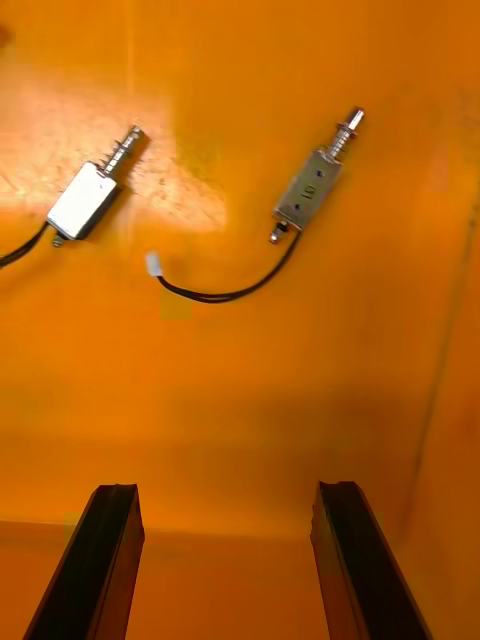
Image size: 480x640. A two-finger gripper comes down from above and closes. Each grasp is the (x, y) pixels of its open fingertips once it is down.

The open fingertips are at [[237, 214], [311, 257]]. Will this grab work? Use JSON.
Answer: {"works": true}

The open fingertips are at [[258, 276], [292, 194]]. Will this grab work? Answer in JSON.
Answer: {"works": false, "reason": "finger_hits_object"}

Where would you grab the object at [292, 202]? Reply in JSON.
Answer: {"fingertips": [[260, 176], [332, 225]]}

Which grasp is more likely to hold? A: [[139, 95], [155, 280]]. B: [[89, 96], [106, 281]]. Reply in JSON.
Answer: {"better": "B", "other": "slips"}

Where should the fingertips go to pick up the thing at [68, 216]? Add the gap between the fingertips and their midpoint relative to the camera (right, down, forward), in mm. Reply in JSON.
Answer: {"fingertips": [[68, 151], [141, 211]], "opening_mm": 38, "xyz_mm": [-52, -53, 163]}

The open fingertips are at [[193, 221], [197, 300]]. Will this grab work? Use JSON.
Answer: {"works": false, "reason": "slips"}

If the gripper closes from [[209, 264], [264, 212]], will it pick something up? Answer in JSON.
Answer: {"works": false, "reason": "misses"}

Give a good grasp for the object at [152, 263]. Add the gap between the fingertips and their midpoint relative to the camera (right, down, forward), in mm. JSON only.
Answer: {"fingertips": [[147, 295], [201, 258]], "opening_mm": 29, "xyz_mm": [-24, -14, 171]}

